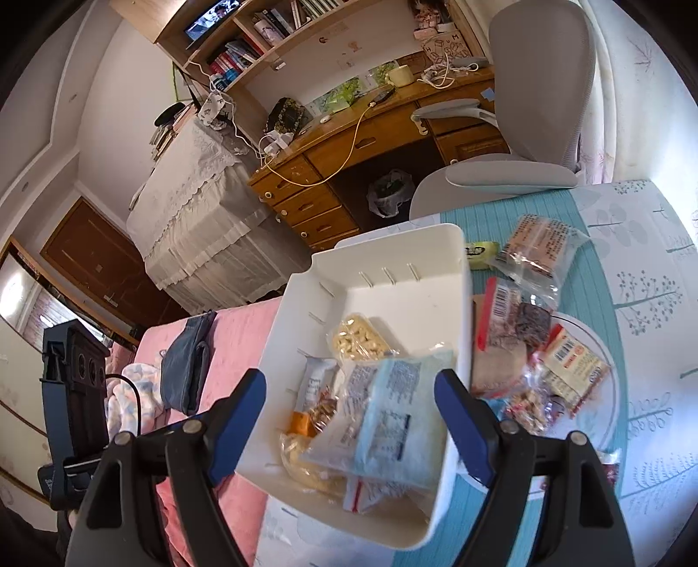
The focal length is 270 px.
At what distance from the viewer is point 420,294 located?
0.348 metres

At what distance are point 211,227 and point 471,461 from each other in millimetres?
1491

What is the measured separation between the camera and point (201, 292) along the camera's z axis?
1.772 metres

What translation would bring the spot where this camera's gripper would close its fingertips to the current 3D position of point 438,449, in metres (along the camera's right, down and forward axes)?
(0.068, 0.079, 0.047)

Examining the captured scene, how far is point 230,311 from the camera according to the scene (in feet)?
2.986

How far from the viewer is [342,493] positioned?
24.0 cm

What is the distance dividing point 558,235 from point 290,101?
145.8 cm

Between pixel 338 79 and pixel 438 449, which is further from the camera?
pixel 338 79

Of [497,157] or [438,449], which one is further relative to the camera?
[497,157]

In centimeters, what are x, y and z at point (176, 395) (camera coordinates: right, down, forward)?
(-60.7, 33.3, 75.0)

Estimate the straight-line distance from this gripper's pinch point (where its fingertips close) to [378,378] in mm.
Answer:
122

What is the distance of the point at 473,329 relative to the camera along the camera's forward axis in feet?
0.885

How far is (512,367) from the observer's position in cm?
22.4

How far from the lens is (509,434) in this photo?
0.222 feet

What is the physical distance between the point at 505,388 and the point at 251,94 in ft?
5.570

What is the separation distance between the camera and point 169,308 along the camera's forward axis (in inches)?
108.34

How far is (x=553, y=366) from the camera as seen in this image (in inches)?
7.76

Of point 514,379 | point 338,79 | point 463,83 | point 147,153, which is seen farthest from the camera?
point 147,153

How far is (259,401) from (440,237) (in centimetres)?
26.1

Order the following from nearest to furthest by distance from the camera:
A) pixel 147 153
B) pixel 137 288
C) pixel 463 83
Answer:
pixel 463 83 → pixel 147 153 → pixel 137 288

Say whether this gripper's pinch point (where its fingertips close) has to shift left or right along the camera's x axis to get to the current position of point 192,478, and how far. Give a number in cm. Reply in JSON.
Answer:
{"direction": "left", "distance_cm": 4.3}

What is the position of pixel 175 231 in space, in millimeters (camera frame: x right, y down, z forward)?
(-1109, -438, 1395)

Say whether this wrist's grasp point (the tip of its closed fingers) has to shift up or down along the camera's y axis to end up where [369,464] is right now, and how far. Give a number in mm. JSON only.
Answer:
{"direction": "down", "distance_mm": 95}

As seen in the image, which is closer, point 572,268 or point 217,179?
point 572,268

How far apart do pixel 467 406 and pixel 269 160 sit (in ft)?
4.295

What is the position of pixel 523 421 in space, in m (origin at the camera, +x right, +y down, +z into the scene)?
(0.149, 0.105, 0.178)

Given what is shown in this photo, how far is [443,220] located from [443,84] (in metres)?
0.613
